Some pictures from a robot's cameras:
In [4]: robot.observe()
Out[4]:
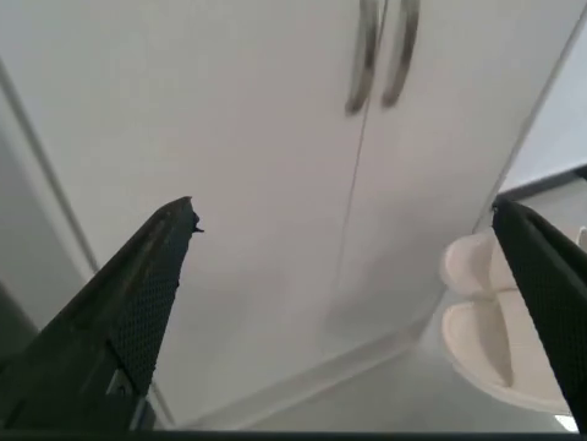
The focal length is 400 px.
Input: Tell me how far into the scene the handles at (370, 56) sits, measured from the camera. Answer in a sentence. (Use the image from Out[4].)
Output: The handles at (370, 56) sit about 38.5 cm away.
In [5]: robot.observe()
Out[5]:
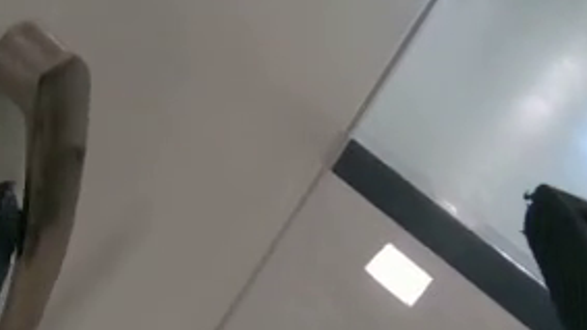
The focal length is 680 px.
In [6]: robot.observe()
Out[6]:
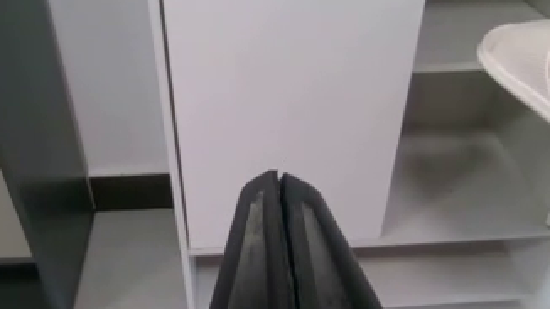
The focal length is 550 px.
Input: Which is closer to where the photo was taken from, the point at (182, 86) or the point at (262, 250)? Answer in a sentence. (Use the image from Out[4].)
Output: The point at (182, 86) sits closer.
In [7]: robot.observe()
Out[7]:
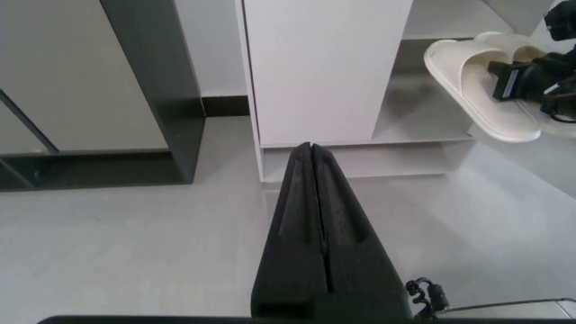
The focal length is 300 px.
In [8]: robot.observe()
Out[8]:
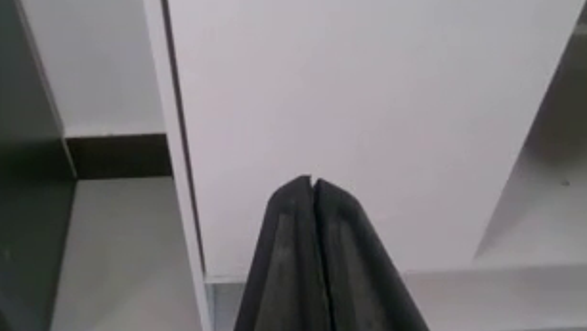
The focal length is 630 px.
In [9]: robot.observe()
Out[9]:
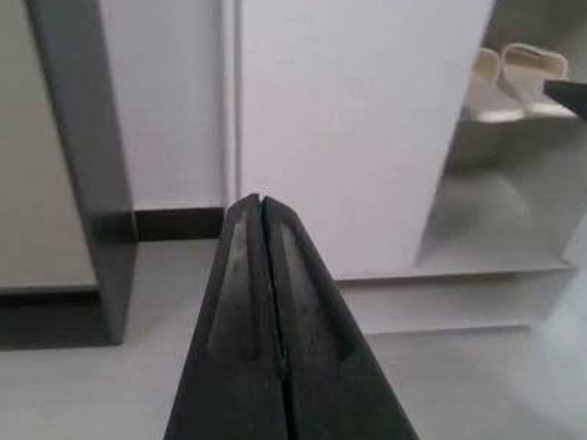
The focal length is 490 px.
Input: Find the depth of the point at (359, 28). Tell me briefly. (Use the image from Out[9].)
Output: 53.8 cm or so.
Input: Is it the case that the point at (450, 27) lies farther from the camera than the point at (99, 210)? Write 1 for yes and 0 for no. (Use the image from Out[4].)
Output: 1
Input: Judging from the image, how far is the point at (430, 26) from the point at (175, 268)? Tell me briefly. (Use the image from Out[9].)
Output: ~63.5 cm
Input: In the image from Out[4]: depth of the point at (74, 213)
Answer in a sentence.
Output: The point at (74, 213) sits about 34.6 cm away.
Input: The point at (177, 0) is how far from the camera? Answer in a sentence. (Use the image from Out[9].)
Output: The point at (177, 0) sits about 74.9 cm away.
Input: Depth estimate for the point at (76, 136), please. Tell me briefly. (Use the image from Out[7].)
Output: About 64.3 cm from the camera.
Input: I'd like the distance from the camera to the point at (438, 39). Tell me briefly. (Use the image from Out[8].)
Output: About 42.9 cm from the camera.
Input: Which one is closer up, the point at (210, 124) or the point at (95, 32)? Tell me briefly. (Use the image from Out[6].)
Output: The point at (210, 124), I think.
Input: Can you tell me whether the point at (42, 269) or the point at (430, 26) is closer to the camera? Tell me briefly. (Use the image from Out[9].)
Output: Going with the point at (430, 26).
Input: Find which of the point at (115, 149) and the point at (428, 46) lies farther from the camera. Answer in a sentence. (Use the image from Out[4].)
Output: The point at (428, 46) is the more distant one.
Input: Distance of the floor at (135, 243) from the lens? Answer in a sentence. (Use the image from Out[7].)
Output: It's roughly 70.5 cm from the lens.
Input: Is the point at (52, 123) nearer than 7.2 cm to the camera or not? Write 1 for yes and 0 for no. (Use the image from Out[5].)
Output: 0
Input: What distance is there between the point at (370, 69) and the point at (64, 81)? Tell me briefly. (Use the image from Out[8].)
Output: About 47.5 cm apart.
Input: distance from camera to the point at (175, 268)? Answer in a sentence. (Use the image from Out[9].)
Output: That's 95.7 cm.
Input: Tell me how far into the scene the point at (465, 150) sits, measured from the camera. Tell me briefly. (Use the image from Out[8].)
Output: About 50.7 cm.
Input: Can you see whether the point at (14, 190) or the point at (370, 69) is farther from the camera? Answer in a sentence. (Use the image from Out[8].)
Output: I'd go with the point at (14, 190).
